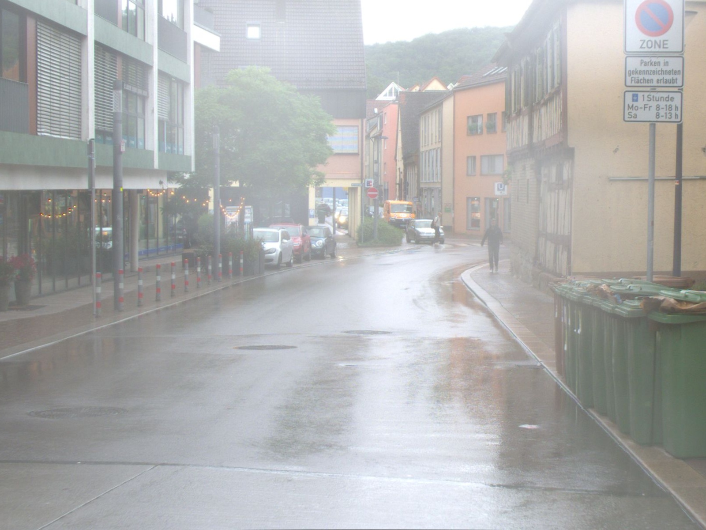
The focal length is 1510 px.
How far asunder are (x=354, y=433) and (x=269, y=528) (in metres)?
3.82

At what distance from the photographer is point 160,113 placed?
41442mm

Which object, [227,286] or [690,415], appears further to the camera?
[227,286]

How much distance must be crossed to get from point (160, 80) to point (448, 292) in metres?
27.4

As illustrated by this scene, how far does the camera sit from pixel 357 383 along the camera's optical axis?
16.0 m

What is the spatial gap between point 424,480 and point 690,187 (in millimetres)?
21416

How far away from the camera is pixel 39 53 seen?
94.3 feet

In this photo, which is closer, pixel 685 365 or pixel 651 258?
pixel 685 365

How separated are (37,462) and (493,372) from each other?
6.13 m

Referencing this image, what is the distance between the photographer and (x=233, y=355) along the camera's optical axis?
19276 mm

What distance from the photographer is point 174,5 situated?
48.2 metres

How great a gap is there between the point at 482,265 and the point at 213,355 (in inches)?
201

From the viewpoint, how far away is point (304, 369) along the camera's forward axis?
17267mm

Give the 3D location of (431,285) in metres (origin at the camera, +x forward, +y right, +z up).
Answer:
(15.30, 0.79, -0.20)

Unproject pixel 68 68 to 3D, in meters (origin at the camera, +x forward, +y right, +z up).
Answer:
(30.88, -5.81, 3.98)

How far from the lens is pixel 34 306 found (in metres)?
32.6

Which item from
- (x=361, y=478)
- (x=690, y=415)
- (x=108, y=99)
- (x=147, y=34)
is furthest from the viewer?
(x=147, y=34)

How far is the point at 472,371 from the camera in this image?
15357mm

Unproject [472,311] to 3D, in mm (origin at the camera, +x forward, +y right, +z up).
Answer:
(15335, 1213, -465)

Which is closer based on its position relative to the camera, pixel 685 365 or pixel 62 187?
pixel 685 365

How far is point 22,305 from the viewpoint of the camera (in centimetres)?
3086

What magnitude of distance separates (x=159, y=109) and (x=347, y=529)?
3423 cm

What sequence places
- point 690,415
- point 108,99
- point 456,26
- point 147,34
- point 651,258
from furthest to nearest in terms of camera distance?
1. point 147,34
2. point 108,99
3. point 651,258
4. point 456,26
5. point 690,415
